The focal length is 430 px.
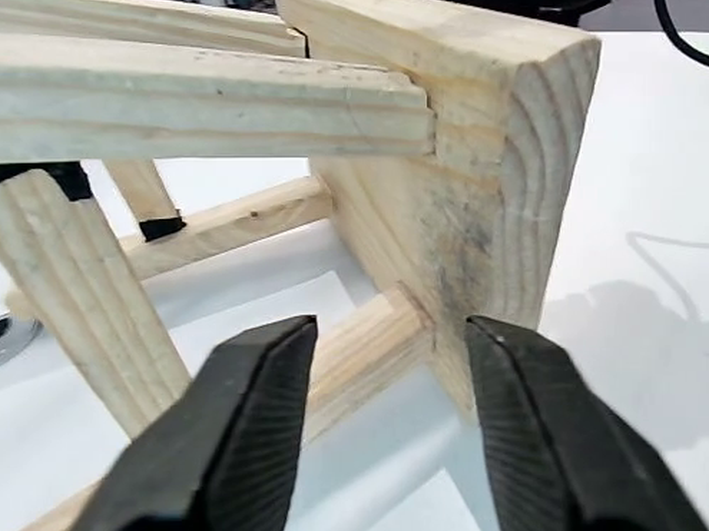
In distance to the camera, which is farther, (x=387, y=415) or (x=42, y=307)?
(x=387, y=415)

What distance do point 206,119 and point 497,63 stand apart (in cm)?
6.1

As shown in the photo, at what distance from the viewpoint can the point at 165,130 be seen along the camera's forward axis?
3.73 inches

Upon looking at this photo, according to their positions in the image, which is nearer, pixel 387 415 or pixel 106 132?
pixel 106 132

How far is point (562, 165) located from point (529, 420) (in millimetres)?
71

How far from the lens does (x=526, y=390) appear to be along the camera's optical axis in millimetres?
63

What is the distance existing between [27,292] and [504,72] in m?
0.120

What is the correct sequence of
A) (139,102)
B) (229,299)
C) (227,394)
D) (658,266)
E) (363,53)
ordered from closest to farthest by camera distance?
1. (227,394)
2. (139,102)
3. (363,53)
4. (658,266)
5. (229,299)

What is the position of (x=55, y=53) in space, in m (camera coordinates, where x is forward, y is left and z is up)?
(0.087, 0.055, 0.039)

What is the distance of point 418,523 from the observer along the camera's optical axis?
148 millimetres

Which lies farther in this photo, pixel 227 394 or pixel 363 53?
pixel 363 53

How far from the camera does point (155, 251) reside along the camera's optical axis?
282 millimetres

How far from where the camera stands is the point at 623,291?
211 millimetres

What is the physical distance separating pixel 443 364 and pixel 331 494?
2.65 inches

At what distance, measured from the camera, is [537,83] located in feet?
0.300

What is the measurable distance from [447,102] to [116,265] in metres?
0.093

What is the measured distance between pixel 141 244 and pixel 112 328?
18.1 cm

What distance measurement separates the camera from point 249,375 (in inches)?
2.68

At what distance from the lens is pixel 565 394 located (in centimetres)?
6.2

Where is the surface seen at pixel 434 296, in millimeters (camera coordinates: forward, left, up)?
(158, -30, -12)

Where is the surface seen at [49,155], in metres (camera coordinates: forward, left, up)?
(0.090, 0.058, 0.021)

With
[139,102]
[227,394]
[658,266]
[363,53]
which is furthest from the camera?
[658,266]

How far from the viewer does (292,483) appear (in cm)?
7.9
